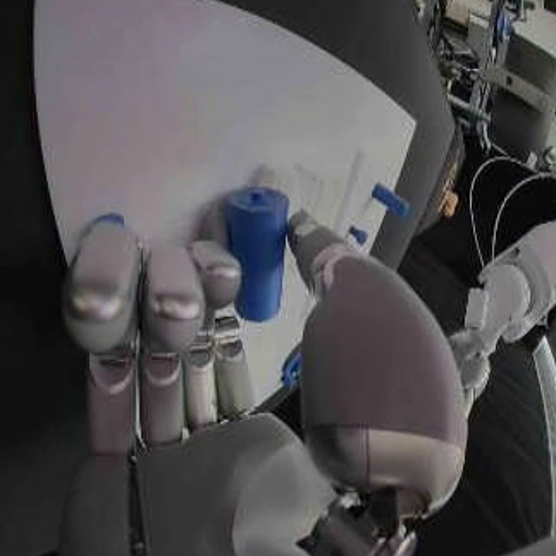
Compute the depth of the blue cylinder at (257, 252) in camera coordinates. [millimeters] 125 mm
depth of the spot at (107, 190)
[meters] 0.078 m
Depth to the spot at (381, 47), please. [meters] 0.153 m
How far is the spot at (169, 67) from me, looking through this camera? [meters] 0.073 m
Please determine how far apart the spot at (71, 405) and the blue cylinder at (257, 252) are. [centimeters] 14.9 cm
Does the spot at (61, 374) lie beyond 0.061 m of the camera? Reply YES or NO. YES
